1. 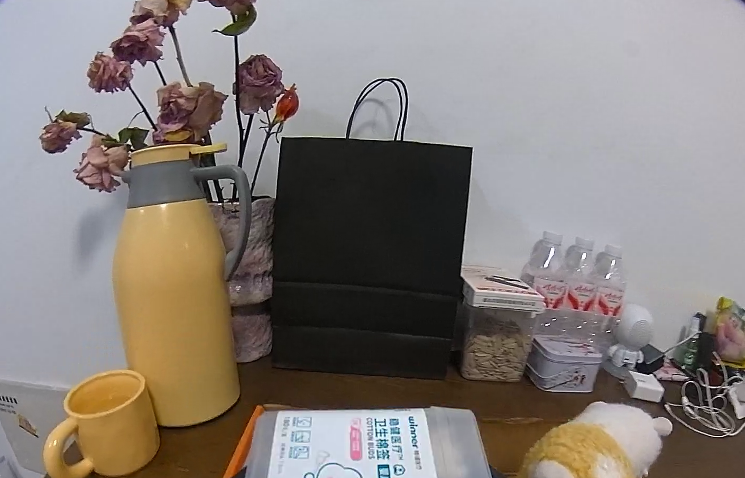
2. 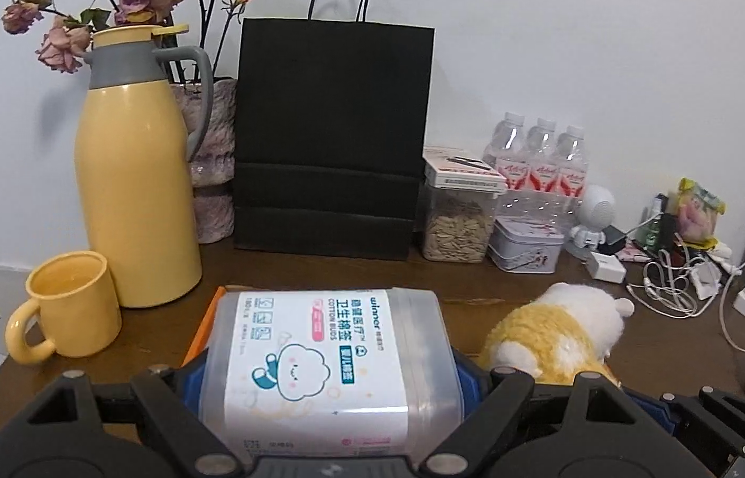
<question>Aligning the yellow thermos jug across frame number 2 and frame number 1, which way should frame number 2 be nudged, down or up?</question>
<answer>Down.</answer>
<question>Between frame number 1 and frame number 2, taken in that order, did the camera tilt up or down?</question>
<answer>Down.</answer>
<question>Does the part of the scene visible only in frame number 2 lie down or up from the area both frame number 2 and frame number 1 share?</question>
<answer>Down.</answer>
